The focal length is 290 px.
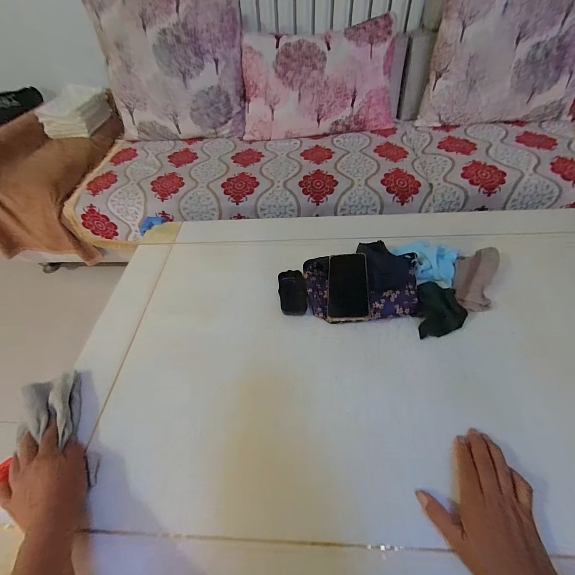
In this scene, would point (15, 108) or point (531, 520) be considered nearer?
point (531, 520)

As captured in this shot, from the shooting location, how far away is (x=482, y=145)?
1.160 metres

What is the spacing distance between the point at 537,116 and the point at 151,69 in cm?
157.0

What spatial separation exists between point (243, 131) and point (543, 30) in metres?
1.148

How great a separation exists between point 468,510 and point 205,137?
1.482 m

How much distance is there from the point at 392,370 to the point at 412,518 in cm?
20.0

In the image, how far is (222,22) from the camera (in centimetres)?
111.4

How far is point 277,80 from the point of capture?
1.181m

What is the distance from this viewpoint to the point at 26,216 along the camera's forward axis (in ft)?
3.550

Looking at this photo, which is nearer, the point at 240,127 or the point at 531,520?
the point at 531,520

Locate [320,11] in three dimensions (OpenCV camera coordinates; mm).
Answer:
(141, -1233, 1346)

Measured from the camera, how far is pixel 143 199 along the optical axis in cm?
104.8

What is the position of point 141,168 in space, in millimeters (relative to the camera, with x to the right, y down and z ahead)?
(-600, -485, 1171)

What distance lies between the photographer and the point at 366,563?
0.337m

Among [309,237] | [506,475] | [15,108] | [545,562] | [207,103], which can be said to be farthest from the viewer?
[15,108]

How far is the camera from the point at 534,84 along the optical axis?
1.184 meters

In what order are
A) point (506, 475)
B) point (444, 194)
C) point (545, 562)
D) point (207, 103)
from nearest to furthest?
1. point (545, 562)
2. point (506, 475)
3. point (444, 194)
4. point (207, 103)

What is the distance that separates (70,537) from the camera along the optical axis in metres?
0.317

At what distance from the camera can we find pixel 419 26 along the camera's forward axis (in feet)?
4.483

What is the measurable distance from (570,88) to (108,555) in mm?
1941

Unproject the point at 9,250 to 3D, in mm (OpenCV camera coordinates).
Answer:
(-1204, -157, 1199)

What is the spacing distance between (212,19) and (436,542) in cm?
157.7

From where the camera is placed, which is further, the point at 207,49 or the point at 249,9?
the point at 249,9
